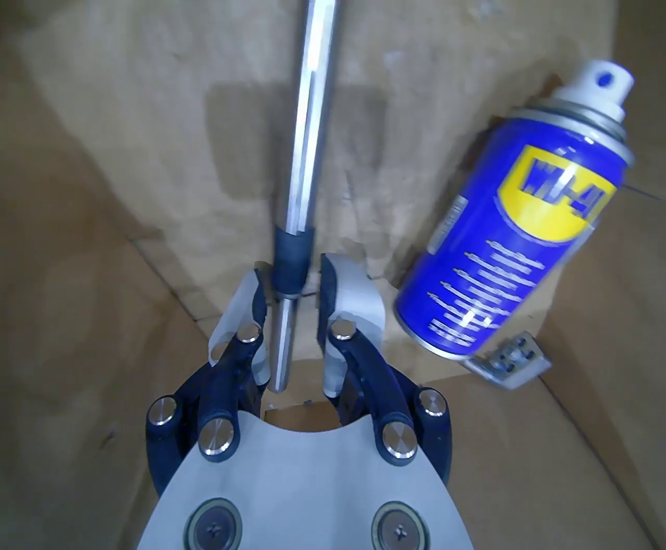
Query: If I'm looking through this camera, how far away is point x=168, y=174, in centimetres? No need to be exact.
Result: 11
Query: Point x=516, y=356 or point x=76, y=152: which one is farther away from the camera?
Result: point x=516, y=356
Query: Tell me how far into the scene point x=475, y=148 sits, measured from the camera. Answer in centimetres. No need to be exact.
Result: 11
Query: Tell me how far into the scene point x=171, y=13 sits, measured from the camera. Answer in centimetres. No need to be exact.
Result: 8
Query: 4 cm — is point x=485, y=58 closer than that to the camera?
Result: no
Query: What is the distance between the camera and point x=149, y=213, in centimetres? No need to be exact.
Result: 12
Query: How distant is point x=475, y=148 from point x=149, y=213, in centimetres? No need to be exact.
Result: 15
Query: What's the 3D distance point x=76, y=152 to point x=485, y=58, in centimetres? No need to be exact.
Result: 17
